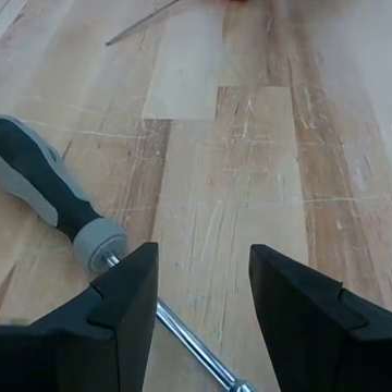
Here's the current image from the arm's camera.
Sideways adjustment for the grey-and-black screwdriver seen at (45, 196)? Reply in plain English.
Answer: Measured sideways from the fingers, the position of the grey-and-black screwdriver seen at (45, 196) is 2.6in to the left.
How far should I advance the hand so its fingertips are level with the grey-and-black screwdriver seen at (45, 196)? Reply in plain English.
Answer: Moving straight along its axis, the tool tip reaches the level of the grey-and-black screwdriver seen at (45, 196) after 2.0in.
